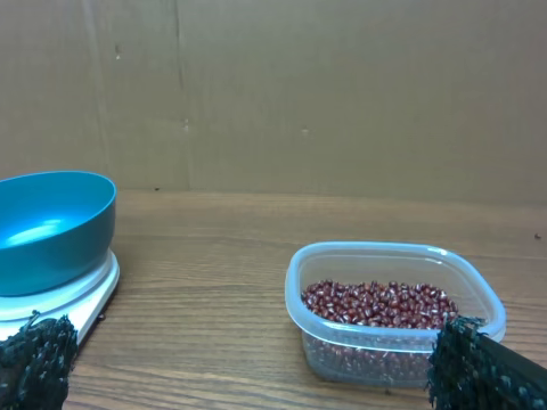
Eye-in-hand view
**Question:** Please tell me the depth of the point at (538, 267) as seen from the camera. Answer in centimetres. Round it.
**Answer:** 45 cm

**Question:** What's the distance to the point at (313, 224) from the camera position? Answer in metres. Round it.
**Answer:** 0.53 m

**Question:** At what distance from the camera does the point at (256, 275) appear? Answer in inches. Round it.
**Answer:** 17 in

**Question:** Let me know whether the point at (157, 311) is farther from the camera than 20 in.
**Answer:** no

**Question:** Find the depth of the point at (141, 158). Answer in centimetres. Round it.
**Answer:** 62 cm

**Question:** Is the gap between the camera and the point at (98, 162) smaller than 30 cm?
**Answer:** no

